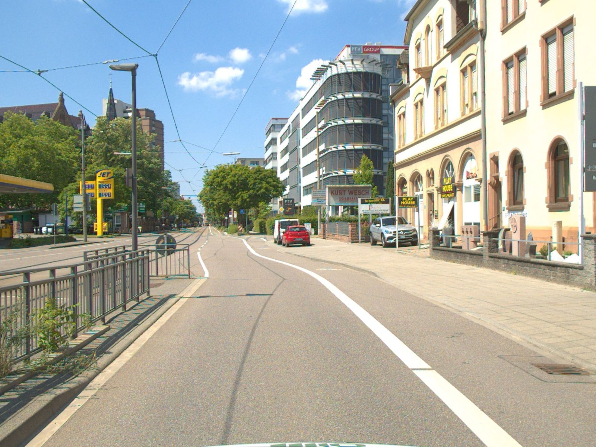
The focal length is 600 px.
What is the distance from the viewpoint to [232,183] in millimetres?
79763

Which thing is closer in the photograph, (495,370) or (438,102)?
(495,370)

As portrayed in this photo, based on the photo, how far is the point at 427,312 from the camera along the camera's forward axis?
10406 mm

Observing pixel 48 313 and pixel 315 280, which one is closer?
pixel 48 313

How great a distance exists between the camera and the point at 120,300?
401 inches

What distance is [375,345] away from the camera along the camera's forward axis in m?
7.66

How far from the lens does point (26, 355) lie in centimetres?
602

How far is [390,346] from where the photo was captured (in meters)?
7.60

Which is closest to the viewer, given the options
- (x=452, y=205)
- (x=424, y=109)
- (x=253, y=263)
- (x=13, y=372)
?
(x=13, y=372)

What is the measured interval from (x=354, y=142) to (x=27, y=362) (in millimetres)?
72070

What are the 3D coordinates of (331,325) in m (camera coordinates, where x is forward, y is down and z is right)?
(9.02, 1.46, 0.50)

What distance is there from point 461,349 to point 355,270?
13.6 metres

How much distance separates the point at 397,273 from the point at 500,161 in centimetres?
874

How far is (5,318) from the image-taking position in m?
5.15

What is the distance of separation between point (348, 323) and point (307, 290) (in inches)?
190

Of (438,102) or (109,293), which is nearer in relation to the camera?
(109,293)

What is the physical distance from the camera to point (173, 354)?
273 inches

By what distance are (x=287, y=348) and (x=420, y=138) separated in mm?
28669

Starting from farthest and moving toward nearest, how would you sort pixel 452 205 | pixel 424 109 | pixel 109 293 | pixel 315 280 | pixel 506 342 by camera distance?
pixel 424 109, pixel 452 205, pixel 315 280, pixel 109 293, pixel 506 342

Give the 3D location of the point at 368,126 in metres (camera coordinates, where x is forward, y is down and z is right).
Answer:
(76.30, -11.77, 9.00)

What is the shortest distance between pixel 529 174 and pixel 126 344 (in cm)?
1785

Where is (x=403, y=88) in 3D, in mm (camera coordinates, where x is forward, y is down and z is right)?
(37539, -7987, 6602)

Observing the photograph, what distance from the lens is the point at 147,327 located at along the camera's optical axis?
867 centimetres
